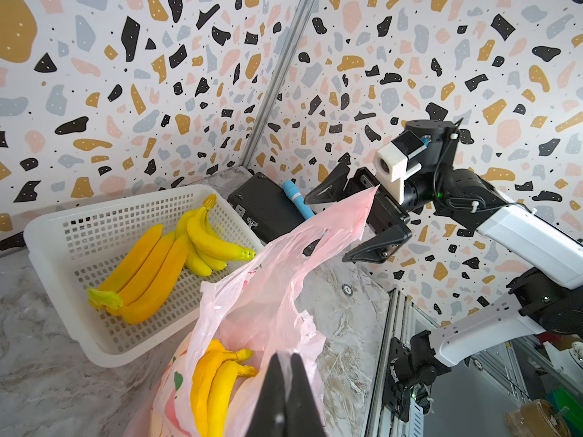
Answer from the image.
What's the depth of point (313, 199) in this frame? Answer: 14.1 in
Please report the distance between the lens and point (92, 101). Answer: 15.7 in
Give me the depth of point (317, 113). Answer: 31.6 in
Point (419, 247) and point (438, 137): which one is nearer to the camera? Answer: Point (438, 137)
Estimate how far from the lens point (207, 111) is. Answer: 25.3 in
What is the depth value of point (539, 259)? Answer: 14.3 in
